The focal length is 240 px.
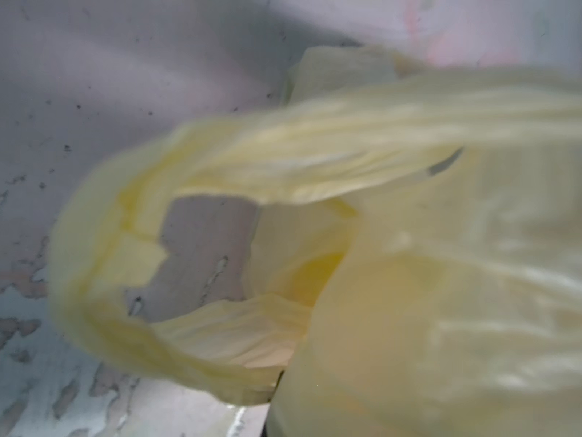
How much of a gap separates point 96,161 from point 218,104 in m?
0.059

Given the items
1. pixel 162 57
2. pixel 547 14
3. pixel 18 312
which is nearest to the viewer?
pixel 18 312

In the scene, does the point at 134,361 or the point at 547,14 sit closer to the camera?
the point at 134,361

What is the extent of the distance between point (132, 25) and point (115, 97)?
3.1 cm

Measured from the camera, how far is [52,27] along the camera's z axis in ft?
0.330

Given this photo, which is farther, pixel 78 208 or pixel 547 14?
pixel 547 14

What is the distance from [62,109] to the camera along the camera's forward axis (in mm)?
101

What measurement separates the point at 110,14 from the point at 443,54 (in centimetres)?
22.4

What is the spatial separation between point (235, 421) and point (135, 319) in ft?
0.240

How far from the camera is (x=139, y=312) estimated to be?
112 millimetres

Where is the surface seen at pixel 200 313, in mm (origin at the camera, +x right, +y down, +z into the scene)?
(-45, 44, 121)

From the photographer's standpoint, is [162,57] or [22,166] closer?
[22,166]

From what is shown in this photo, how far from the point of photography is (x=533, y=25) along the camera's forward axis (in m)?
0.269

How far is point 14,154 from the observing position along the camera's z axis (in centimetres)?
9.5

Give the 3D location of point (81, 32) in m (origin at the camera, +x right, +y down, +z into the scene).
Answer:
(-0.085, -0.071, 0.104)

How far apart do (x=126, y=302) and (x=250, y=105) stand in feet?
0.353

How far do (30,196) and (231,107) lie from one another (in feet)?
0.294

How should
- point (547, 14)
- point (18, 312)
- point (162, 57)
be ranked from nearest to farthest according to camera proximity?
point (18, 312) < point (162, 57) < point (547, 14)

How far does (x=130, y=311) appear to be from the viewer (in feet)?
0.362

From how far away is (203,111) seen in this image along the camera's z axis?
0.123 metres

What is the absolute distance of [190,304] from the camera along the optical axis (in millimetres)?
119

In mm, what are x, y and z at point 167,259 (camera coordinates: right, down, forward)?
(-58, 19, 116)

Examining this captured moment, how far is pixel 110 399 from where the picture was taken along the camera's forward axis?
0.346 feet
